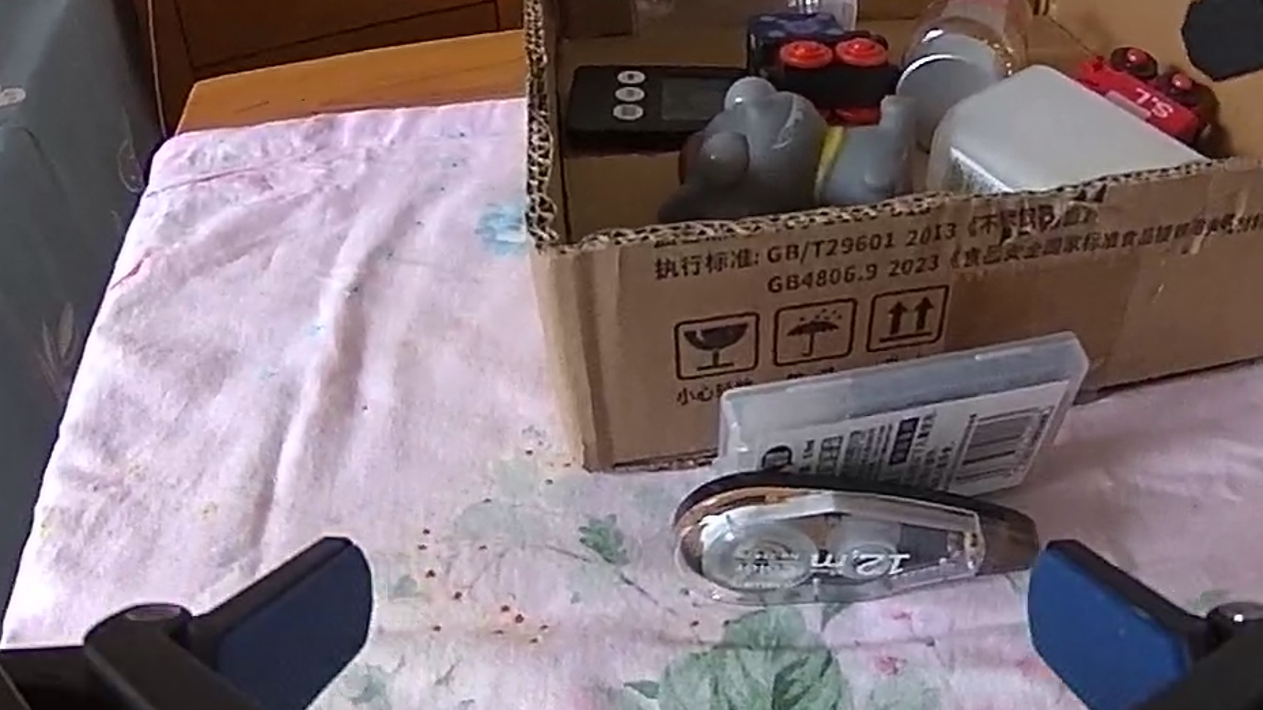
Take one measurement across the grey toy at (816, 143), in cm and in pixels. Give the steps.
Real size ≈ 6.7 cm
Edge pixels: (686, 150), (910, 138)
Size in the image = √((910 - 686)² + (150 - 138)²) = 224 px
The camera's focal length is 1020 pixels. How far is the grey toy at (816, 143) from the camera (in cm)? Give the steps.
Depth = focal length × real size / size in the image = 1020 × 6.7 / 224 = 30.5 cm
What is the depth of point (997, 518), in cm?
22.6
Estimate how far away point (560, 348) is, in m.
0.236
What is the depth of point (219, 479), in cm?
26.4
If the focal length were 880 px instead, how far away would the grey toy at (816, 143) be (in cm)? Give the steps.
Depth = focal length × real size / size in the image = 880 × 6.7 / 224 = 26.3 cm
